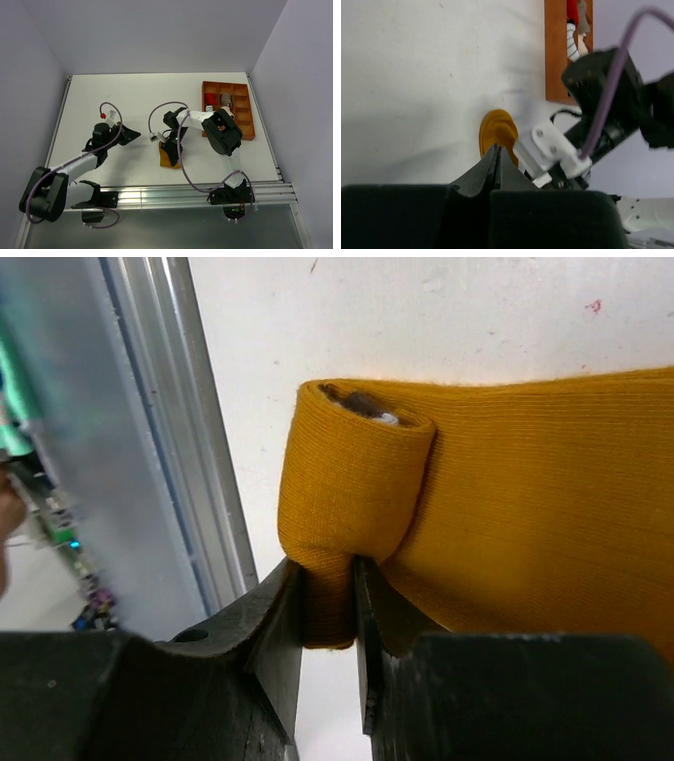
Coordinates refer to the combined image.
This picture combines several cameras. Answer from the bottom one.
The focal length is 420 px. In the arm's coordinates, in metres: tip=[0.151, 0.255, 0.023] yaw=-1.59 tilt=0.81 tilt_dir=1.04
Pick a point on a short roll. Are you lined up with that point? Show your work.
Short roll: at (353, 483)
Going straight down, the gripper lands at: (360, 539)
Offset right in the picture ≈ 0.016 m
Offset up in the picture ≈ 0.038 m
Picture right, in the arm's axes = (cos(yaw), sin(yaw)) = (cos(-1.59), sin(-1.59)) = (-0.019, -1.000)
Picture up, in the arm's axes = (-sin(yaw), cos(yaw)) = (1.000, -0.019)
Move = offset right · picture right + offset up · picture up = 0.016 · (-0.019, -1.000) + 0.038 · (1.000, -0.019) = (0.038, -0.017) m
Goal = tip + move = (0.151, 0.255) + (0.038, -0.017) = (0.189, 0.238) m
Distance to move = √(0.038² + (-0.017)²) = 0.042 m
Lined up (within 0.02 m)? 0.042 ≥ 0.02, so no
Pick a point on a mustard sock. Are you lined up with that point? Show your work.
Mustard sock: at (527, 530)
Going straight down, the gripper lands at: (360, 539)
Offset right in the picture ≈ 0.059 m
Offset up in the picture ≈ 0.031 m
Picture right, in the arm's axes = (cos(yaw), sin(yaw)) = (cos(-1.59), sin(-1.59)) = (-0.019, -1.000)
Picture up, in the arm's axes = (-sin(yaw), cos(yaw)) = (1.000, -0.019)
Move = offset right · picture right + offset up · picture up = 0.059 · (-0.019, -1.000) + 0.031 · (1.000, -0.019) = (0.030, -0.060) m
Goal = tip + move = (0.151, 0.255) + (0.030, -0.060) = (0.181, 0.195) m
Distance to move = √(0.030² + (-0.060)²) = 0.067 m
Lined up (within 0.02 m)? 0.067 ≥ 0.02, so no
